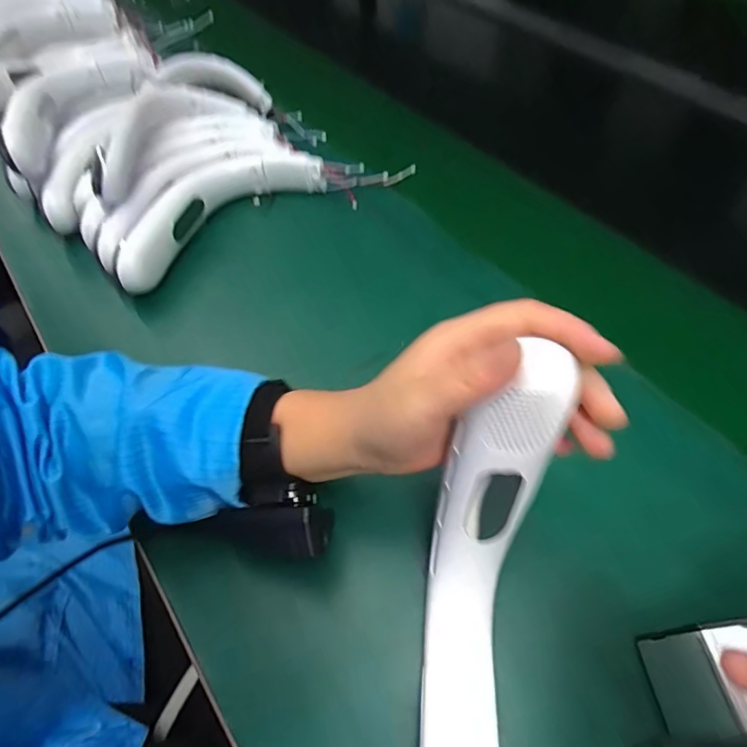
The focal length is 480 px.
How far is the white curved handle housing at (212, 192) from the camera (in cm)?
50.7
